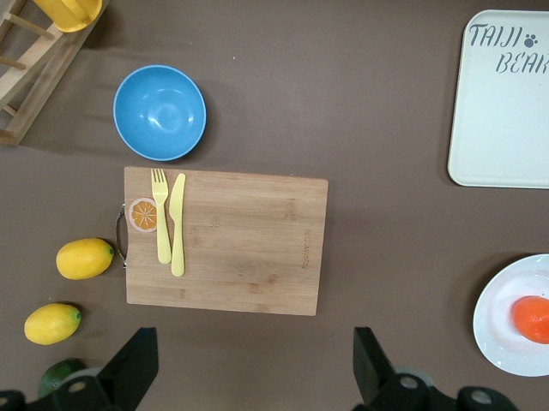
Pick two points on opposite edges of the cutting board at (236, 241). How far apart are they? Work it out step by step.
Actual size ≈ 32.2 cm
Edge pixels: (128, 235), (321, 247)
Size in the image = √((321 − 128)² + (247 − 235)²) = 193 px
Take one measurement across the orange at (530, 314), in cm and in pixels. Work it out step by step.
Actual size ≈ 7.0 cm
Edge pixels: (530, 296), (530, 339)
Size in the image = 339 − 296 = 43 px
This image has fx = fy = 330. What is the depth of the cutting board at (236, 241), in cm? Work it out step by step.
Distance = focal length × actual size ÷ size in the image = 330 × 32.2 ÷ 193 = 55.1 cm
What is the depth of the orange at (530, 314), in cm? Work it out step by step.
Distance = focal length × actual size ÷ size in the image = 330 × 7.0 ÷ 43 = 53.7 cm
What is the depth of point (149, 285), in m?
0.566
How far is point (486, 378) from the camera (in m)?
0.611
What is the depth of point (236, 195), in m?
0.539
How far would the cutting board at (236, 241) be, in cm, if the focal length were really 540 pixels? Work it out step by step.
Distance = focal length × actual size ÷ size in the image = 540 × 32.2 ÷ 193 = 90.1 cm
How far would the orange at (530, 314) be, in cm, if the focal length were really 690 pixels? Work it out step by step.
Distance = focal length × actual size ÷ size in the image = 690 × 7.0 ÷ 43 = 112.3 cm
